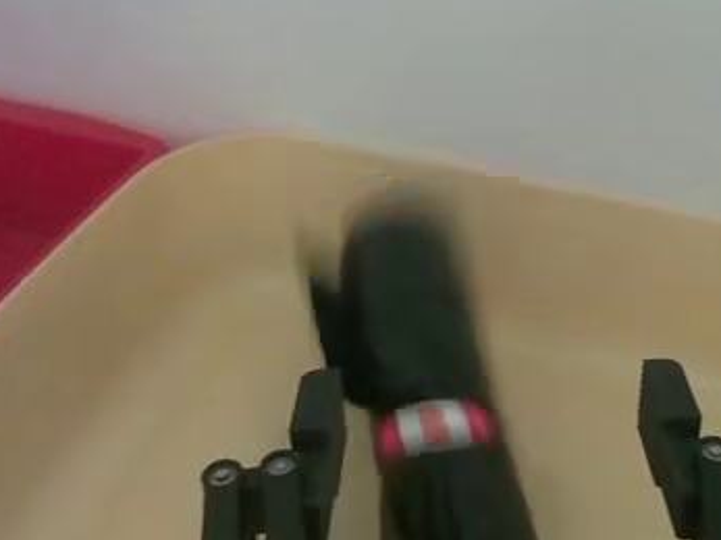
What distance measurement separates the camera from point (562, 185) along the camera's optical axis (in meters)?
0.269

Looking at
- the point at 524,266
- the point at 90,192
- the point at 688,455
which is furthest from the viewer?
the point at 90,192

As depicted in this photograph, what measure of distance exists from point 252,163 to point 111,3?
8.0 centimetres

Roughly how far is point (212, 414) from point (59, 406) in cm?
5.1

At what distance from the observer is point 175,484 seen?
0.275 m

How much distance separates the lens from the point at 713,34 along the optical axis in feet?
0.710

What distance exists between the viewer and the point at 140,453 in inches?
11.13

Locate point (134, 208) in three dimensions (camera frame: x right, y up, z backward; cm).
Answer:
(-7.4, 2.1, -27.9)

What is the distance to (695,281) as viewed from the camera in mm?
262

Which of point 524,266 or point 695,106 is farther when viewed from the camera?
point 524,266

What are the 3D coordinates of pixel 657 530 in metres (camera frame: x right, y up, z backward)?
(0.097, -0.086, -0.265)

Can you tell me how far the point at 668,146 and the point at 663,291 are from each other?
0.052 meters

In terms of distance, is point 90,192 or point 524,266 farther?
point 90,192

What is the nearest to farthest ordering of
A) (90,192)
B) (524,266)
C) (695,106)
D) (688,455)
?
(688,455) → (695,106) → (524,266) → (90,192)

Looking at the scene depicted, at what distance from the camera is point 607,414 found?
0.965 feet

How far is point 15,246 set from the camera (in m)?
0.365

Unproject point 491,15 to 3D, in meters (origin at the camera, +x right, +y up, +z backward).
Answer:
(0.040, 0.078, -0.243)

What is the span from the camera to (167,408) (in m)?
0.294

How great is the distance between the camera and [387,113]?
283 millimetres

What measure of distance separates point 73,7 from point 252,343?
0.475ft

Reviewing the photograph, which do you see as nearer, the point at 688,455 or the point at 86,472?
the point at 688,455

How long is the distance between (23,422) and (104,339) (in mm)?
38

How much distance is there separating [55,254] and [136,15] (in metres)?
0.105
